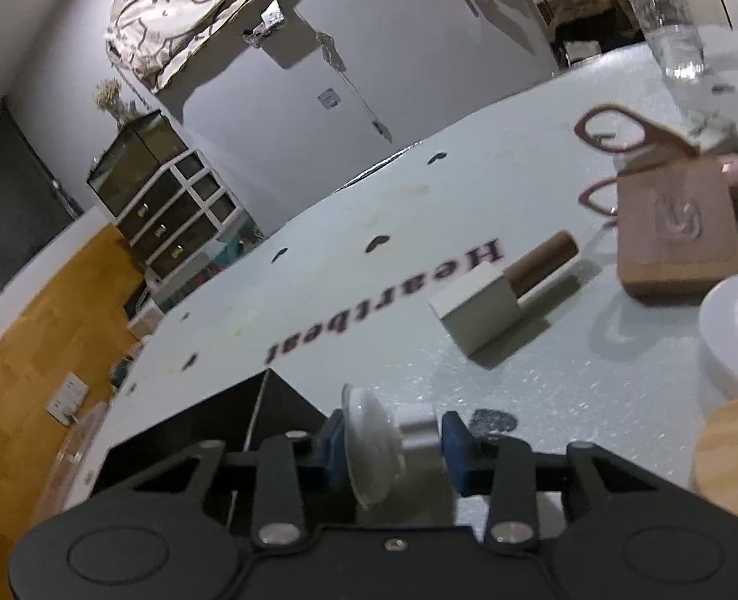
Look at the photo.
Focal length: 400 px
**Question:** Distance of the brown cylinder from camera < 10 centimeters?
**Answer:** Nope

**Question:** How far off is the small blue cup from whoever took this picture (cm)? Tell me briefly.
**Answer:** I can't see the small blue cup here.

